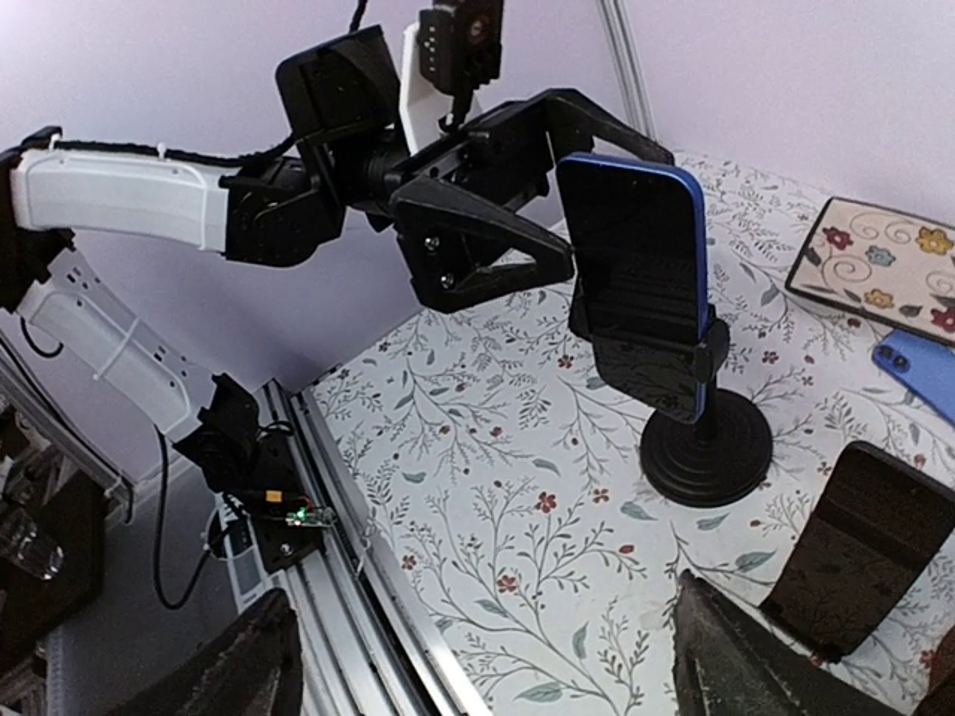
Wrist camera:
For a straight-on approach to the dark phone at [634, 212], shift the end effector 6.2 cm right and 5.7 cm up.
The side offset from the fingertips to the black stand at [708, 463] works out to 17.7 cm right.
Moving straight along its axis, the tool tip reaches the level of the dark phone at [634, 212] after 13.9 cm.
